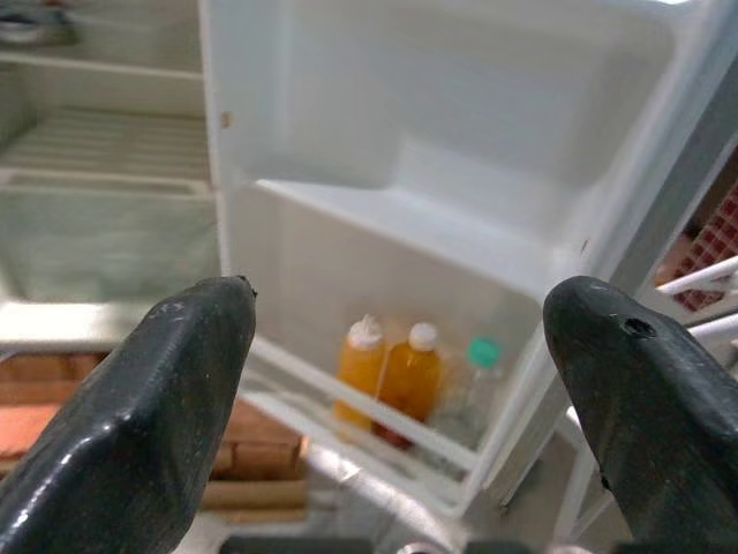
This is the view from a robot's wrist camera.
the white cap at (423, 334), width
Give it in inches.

Around 1.2 in, I'd say.

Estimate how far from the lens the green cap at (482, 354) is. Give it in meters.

Approximately 0.477 m.

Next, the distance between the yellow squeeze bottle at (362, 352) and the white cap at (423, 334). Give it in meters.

approx 0.076 m

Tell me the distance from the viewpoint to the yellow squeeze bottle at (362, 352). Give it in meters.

I'd estimate 0.528 m.

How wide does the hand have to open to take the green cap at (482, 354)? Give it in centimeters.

Approximately 3.0 cm.

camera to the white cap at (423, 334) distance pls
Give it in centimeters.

Around 49.8 cm.

